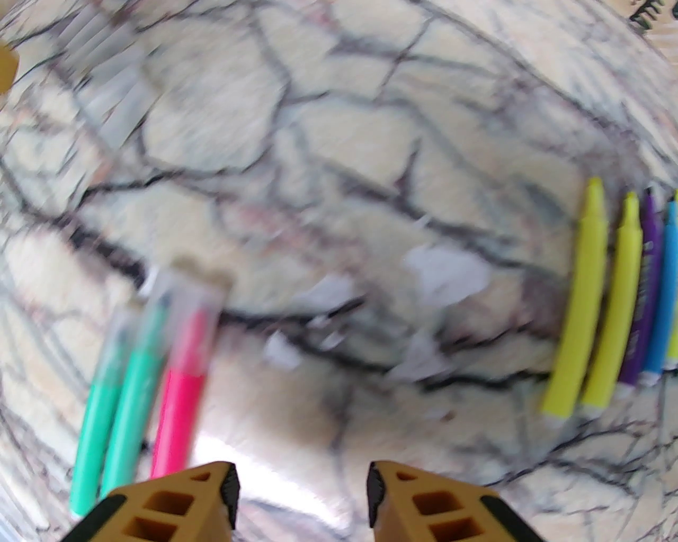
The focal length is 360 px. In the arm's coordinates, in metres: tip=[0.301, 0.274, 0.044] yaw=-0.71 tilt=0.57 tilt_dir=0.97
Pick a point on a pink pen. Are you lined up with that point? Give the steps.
Pink pen: at (180, 391)
Where the gripper would land: (319, 406)
Gap right in the picture ≈ -0.055 m
Gap up in the picture ≈ 0.006 m
Picture right, in the arm's axes = (cos(yaw), sin(yaw)) = (cos(-0.71), sin(-0.71)) = (0.758, -0.652)
Picture up, in the arm's axes = (-sin(yaw), cos(yaw)) = (0.652, 0.758)
Move = gap right · picture right + gap up · picture up = -0.055 · (0.758, -0.652) + 0.006 · (0.652, 0.758) = (-0.038, 0.040) m
Target = tip + move = (0.301, 0.274) + (-0.038, 0.040) = (0.263, 0.314) m
Length of the move = √((-0.038)² + 0.040²) = 0.055 m
Lined up (within 0.02 m)? 0.055 ≥ 0.02, so no
